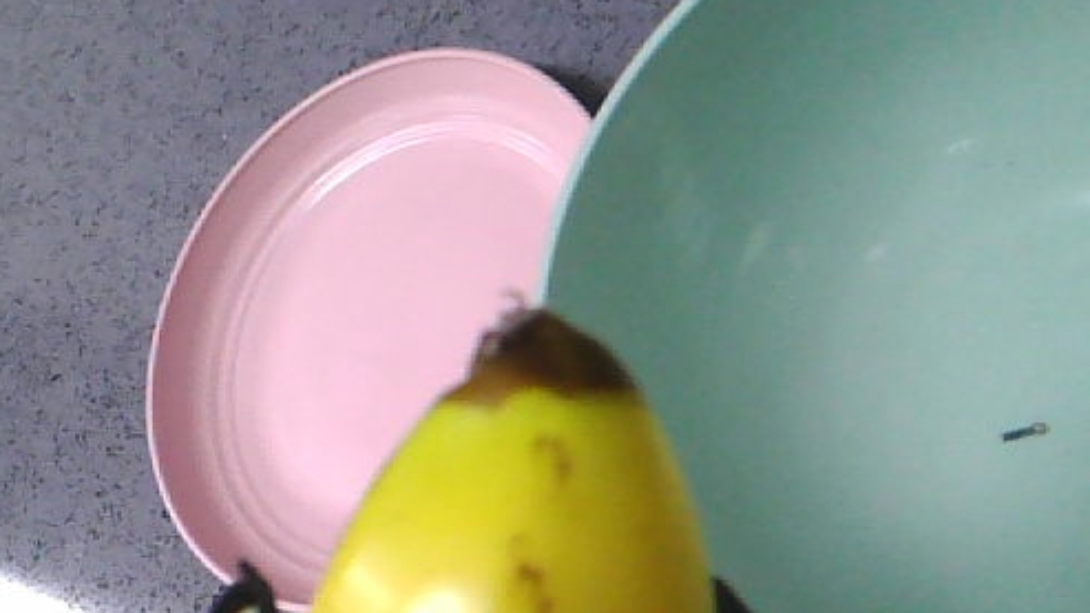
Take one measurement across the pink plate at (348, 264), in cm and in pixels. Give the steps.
Actual size ≈ 19.5 cm
Opposite edges: (175, 519), (507, 58)
Apparent size = sqrt((507 - 175)^2 + (519 - 58)^2) = 568 px
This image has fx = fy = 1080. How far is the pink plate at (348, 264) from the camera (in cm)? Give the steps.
Distance from the camera = focal length * actual size / apparent size = 1080 * 19.5 / 568 = 37.1 cm
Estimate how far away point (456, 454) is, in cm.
9.4
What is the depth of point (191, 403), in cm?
41.0
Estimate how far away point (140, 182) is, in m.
0.497
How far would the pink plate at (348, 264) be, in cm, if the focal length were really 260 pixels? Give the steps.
Distance from the camera = focal length * actual size / apparent size = 260 * 19.5 / 568 = 8.9 cm
